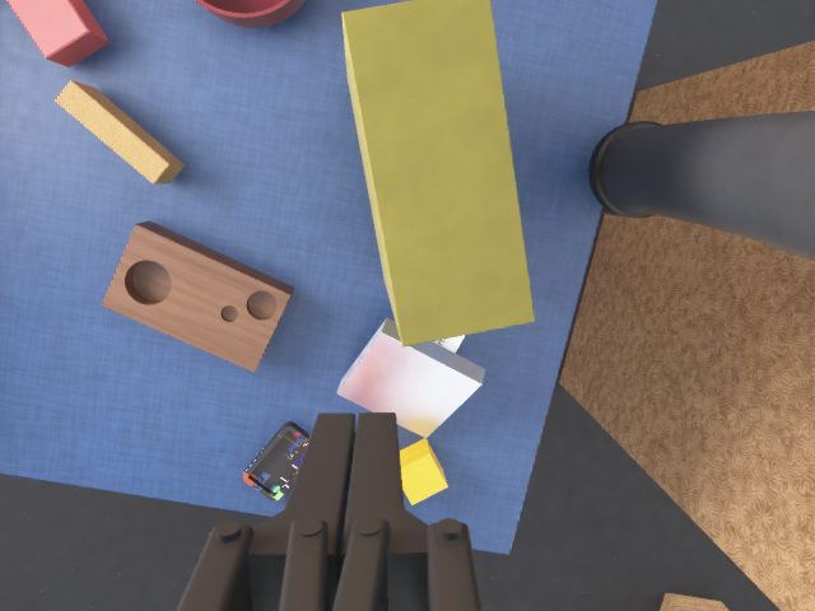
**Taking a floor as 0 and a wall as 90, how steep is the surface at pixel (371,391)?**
37°.

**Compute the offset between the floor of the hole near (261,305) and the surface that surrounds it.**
1.1 cm.

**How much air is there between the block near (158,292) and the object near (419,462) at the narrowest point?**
16.3 cm.

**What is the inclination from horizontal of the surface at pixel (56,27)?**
0°.

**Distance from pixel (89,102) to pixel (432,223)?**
34.0 cm.

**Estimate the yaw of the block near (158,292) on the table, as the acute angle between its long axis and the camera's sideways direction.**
26°.

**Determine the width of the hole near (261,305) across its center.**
2.7 cm.

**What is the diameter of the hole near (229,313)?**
1.5 cm.

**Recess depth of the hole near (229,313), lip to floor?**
0.7 cm.

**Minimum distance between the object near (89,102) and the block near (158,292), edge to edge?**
3.9 cm.

